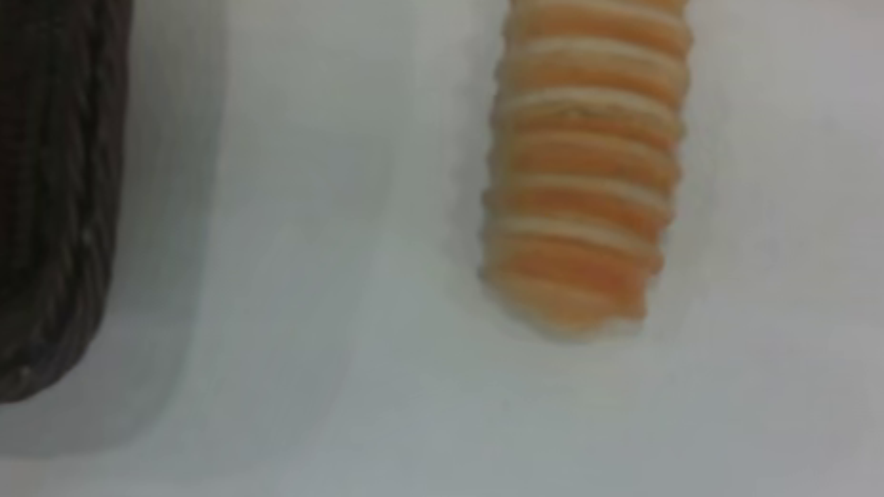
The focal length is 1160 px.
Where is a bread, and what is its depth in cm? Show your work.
Location: (593, 75)
Edges: (493, 115), (683, 134)
Span in pixels = sqrt((683 - 493)^2 + (134 - 115)^2) = 191 px
Actual span: about 6.2 cm
Distance from the camera = focal length * actual span / span in pixels = 1160 * 6.2 / 191 = 37.7 cm
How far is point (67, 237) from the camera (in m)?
0.327
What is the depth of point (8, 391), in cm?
30.8
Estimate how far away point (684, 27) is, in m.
0.392
